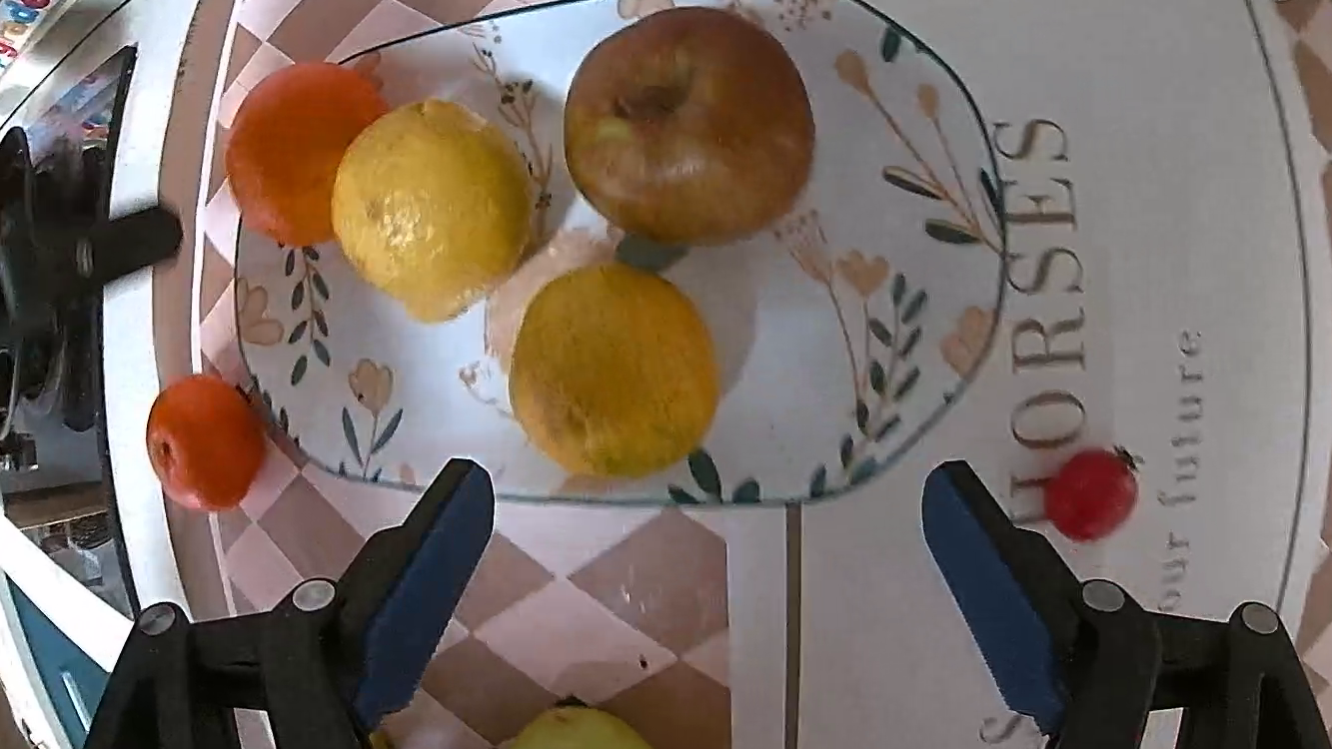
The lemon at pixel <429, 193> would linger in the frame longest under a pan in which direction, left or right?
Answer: left
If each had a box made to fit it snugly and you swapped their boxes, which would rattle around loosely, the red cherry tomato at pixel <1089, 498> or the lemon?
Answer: the red cherry tomato
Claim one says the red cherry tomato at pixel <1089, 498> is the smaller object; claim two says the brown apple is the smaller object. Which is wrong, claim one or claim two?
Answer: claim two
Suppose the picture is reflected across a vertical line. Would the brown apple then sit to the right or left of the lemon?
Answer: left
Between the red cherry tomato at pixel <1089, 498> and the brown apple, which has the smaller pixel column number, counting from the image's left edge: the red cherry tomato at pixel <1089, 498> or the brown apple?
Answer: the brown apple
